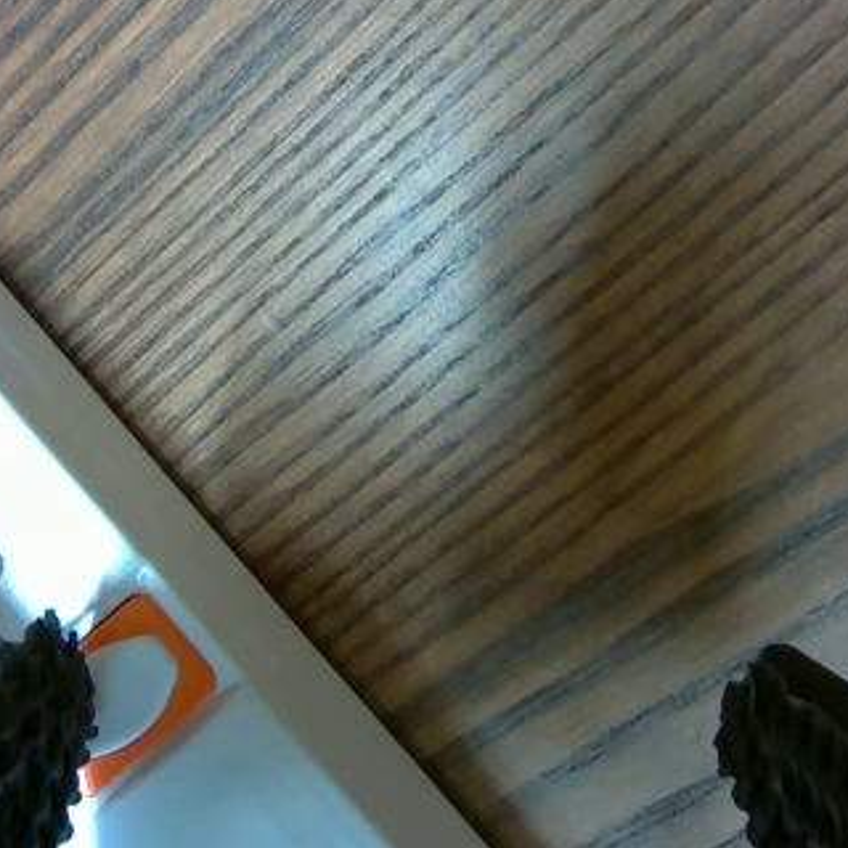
How far across, left or right, is the orange switch at (136, 687) from the jaws (cm)? Positive means right.

-3.7

How far does the hand have to reach forward to get level with the orange switch at (136, 687) (cm)?

0.8

If I want the jaws centered on the orange switch at (136, 687) vertically in the wrist view, how far up or down do I go (cm)? Positive means down.

+0.9

